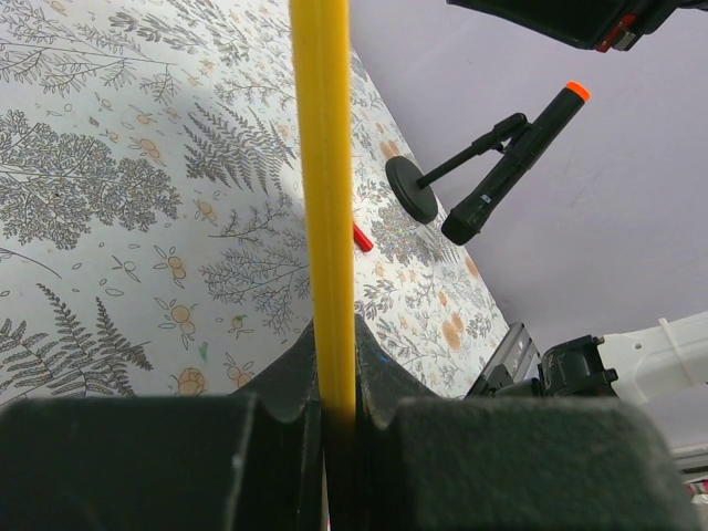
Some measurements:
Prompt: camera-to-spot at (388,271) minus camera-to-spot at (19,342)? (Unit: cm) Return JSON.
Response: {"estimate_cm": 30.7}

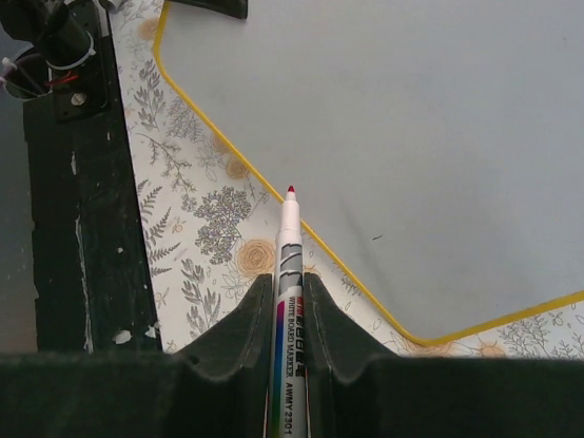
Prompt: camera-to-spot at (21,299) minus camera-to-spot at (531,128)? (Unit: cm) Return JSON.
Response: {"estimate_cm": 19.5}

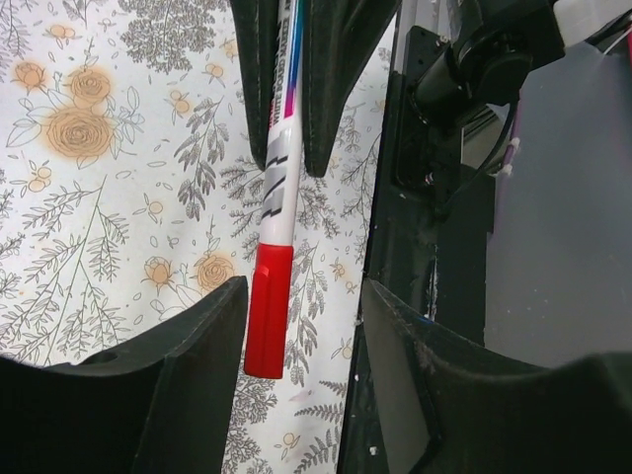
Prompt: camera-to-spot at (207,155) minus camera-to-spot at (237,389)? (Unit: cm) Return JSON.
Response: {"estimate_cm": 4.2}

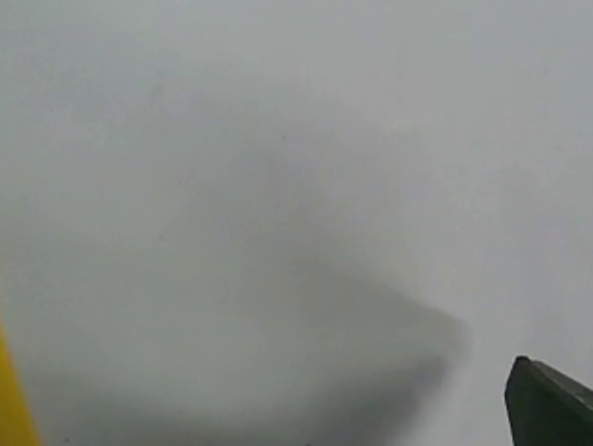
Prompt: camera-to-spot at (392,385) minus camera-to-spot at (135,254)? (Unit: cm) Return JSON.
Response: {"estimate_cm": 5.1}

